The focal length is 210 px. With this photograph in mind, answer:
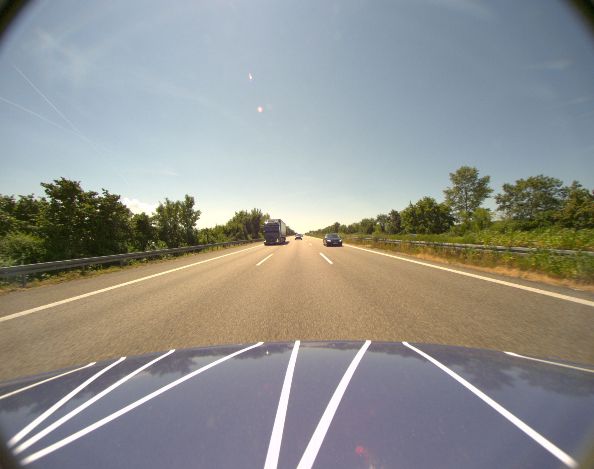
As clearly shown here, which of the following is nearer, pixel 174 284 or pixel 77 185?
pixel 174 284

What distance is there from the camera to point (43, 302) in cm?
584

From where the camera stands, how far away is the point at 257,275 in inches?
339

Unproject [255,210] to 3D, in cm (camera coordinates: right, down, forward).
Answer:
(-1211, -749, 5875)

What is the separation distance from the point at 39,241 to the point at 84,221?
141 inches

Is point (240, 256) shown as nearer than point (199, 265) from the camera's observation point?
No

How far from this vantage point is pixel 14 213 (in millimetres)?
10761

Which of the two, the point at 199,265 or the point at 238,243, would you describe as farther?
the point at 238,243

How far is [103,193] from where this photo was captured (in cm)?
1410

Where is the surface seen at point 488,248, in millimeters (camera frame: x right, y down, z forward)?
(8000, 497, 8745)

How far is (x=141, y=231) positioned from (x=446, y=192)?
183 feet

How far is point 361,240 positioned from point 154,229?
22.5m

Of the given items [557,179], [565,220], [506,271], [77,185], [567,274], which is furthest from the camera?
[557,179]

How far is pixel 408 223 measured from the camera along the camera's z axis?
58.3m

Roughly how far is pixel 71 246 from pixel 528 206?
48.7 meters

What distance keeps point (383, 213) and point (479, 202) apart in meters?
31.9

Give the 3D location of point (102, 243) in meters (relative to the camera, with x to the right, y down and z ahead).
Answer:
(-12.68, 0.40, 13.52)

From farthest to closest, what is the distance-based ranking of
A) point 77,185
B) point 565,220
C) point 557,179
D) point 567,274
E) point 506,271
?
1. point 557,179
2. point 565,220
3. point 77,185
4. point 506,271
5. point 567,274

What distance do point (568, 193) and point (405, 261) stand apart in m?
33.8

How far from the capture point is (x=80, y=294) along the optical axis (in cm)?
663

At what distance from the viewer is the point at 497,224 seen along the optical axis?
33324 millimetres

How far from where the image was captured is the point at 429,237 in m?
13.2

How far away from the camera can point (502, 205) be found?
100 feet
